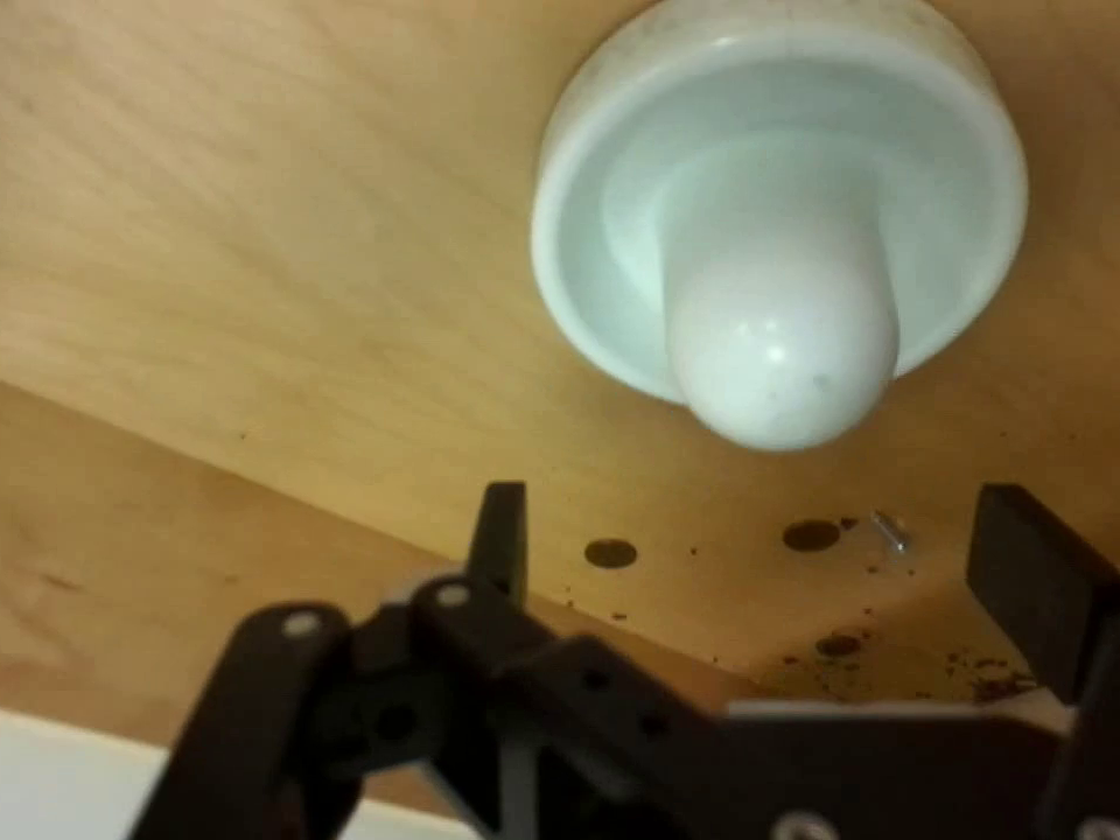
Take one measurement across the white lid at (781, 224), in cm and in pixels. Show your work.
Actual size: about 9.6 cm
Edges: (533, 224), (1022, 224)
Size in pixels = 1022 - 533 = 489 px
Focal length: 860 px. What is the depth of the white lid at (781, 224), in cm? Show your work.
Distance = focal length * actual size / size in pixels = 860 * 9.6 / 489 = 16.9 cm
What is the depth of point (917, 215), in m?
0.168
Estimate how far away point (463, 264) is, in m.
0.211
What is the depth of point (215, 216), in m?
0.204
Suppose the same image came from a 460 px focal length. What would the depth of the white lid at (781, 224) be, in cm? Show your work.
Distance = focal length * actual size / size in pixels = 460 * 9.6 / 489 = 9.0 cm
